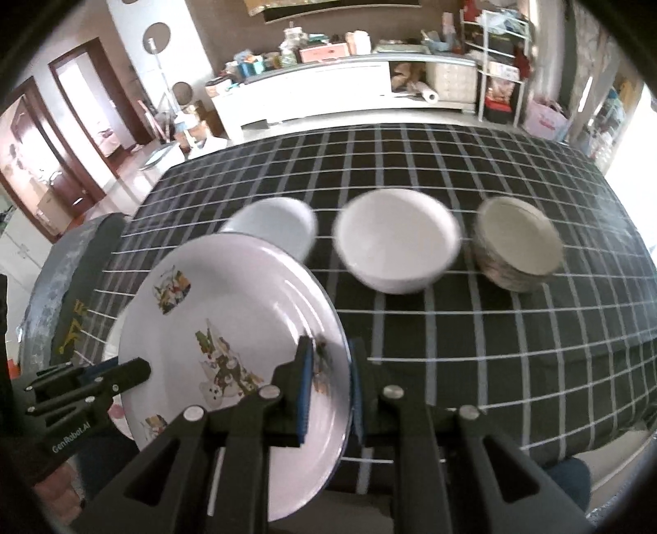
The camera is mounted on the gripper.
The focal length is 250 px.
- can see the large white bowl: True.
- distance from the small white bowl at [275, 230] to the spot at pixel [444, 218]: 0.19 meters.
